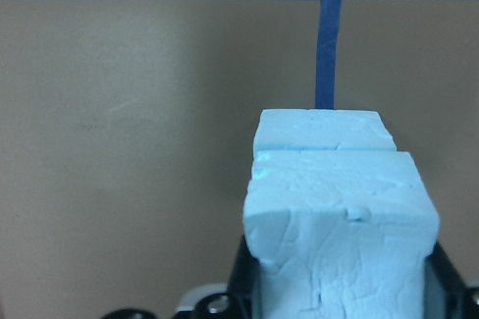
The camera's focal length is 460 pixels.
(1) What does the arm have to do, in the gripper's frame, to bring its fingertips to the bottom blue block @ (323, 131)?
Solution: Left by 0.003 metres; up by 0.035 metres; forward by 0.053 metres.
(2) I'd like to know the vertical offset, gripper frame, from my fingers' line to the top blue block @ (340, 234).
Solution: Up by 0.016 metres.
